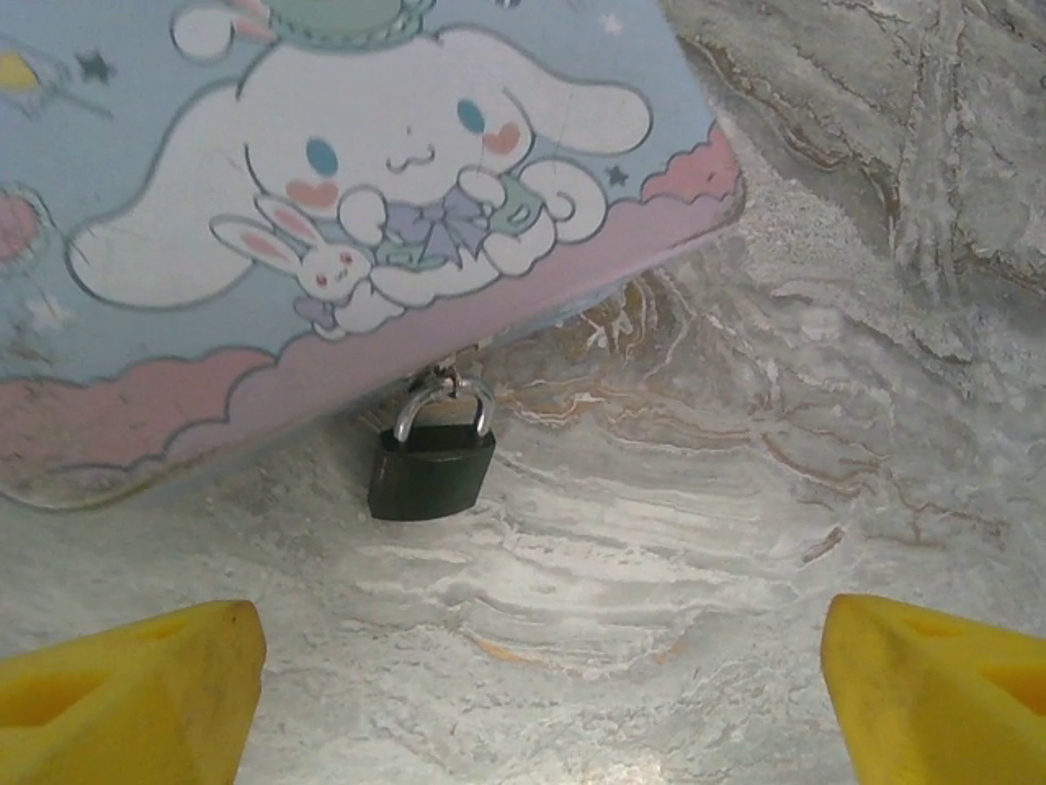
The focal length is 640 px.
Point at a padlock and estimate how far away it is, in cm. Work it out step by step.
Location: (430, 466)
Endpoints: (379, 438), (489, 461)
Apparent span = sqrt((489 - 379)**2 + (461 - 438)**2) = 112 px
Actual span ~ 3.2 cm
Distance from the camera = focal length * actual span / apparent span = 640 * 3.2 / 112 = 18.3 cm
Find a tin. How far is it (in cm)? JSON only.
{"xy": [327, 197], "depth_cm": 12.7}
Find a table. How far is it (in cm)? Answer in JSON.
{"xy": [736, 540], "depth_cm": 23.6}
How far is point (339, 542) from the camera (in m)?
0.18
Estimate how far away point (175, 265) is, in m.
0.12
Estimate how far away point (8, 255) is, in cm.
10.6
